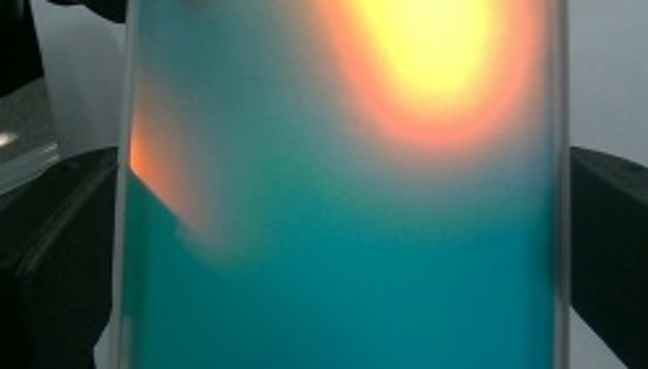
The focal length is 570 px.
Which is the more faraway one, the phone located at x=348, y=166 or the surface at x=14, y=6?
Farther: the surface at x=14, y=6
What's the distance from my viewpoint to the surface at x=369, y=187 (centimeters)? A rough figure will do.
It's roughly 8 cm from the lens.
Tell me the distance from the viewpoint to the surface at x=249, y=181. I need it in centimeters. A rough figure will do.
8 cm from the camera.
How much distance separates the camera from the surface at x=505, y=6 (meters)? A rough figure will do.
Somewhere near 0.08 m.
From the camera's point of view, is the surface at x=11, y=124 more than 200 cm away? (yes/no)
no
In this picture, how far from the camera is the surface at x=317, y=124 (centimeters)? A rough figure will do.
The camera is 8 cm from the surface at x=317, y=124.
